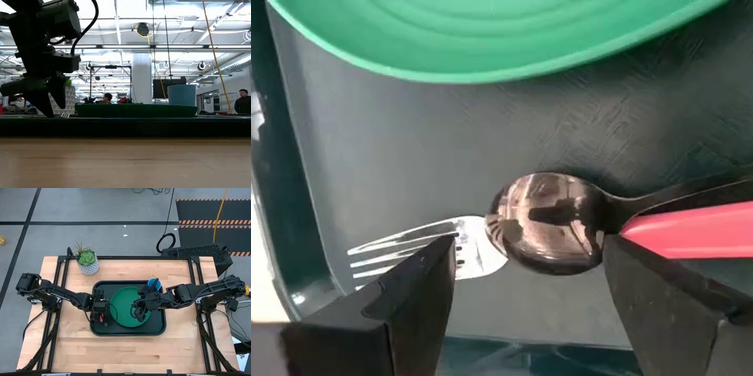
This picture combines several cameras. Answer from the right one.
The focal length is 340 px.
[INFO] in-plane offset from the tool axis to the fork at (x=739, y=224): right 0.06 m / up 0.01 m
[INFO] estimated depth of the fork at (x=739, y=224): 0.10 m
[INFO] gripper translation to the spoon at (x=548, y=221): right 0.00 m / up 0.01 m / forward 0.01 m
